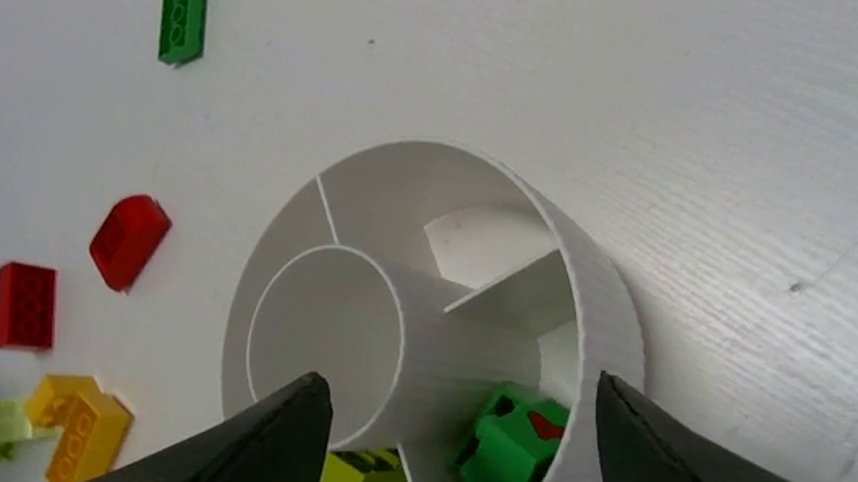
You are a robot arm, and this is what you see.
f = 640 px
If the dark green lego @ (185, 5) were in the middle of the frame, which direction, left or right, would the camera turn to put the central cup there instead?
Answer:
right
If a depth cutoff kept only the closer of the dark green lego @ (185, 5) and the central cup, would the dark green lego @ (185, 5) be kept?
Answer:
no
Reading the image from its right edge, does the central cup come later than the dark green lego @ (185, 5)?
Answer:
no
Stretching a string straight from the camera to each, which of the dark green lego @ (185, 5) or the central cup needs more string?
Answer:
the dark green lego
